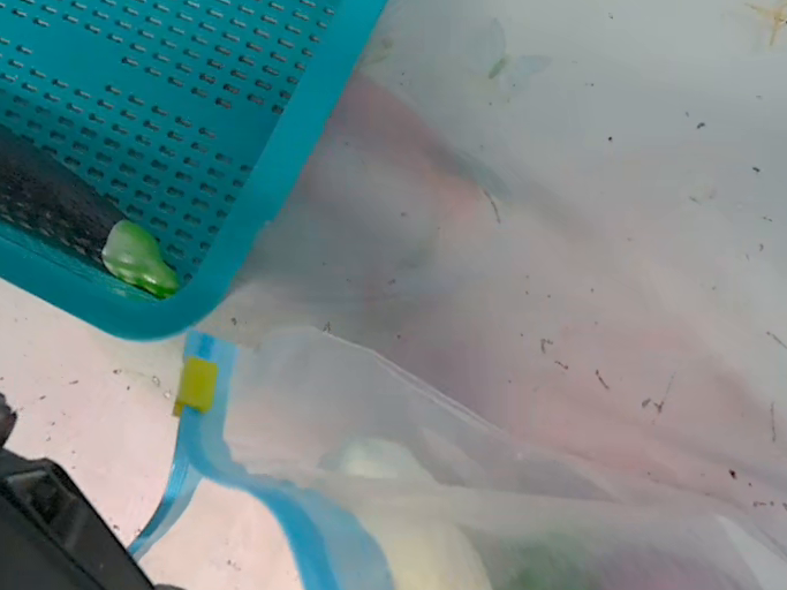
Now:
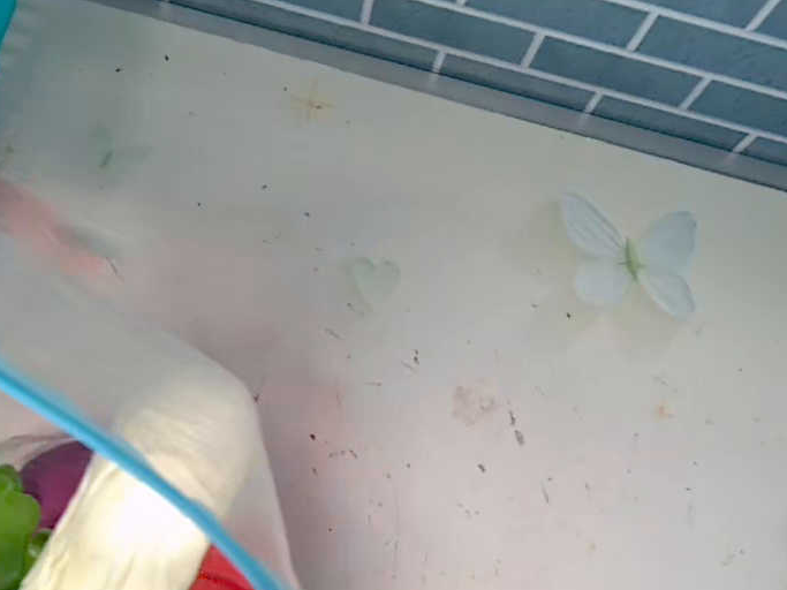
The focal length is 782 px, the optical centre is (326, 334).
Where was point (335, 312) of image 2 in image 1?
[784, 311]
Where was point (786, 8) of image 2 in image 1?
out of view
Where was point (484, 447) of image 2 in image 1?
out of view
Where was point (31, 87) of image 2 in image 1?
out of view
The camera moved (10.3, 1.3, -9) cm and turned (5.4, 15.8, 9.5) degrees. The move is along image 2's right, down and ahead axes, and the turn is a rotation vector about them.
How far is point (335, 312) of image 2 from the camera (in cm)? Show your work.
Same point in image 1: (784, 311)
Lens distortion: small
With the camera's turn undone = (784, 311) rotated by (-5.4, -15.8, -9.5) degrees = (526, 333)
Shift in x = 526 - 335 = 191 px
Pixels from centre = 526 - 326 = 200 px
Depth = (focal length · move right - pixels from centre · move ahead) / shift = (782 · 10.3 - 200 · (-9)) / 191 = (8054.6 - (-1800)) / 191 = 9854.6 / 191 = 51.6 cm
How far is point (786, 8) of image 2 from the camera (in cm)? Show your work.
Same point in image 1: out of view, so can't triangulate
Depth ≈ 50.4 cm
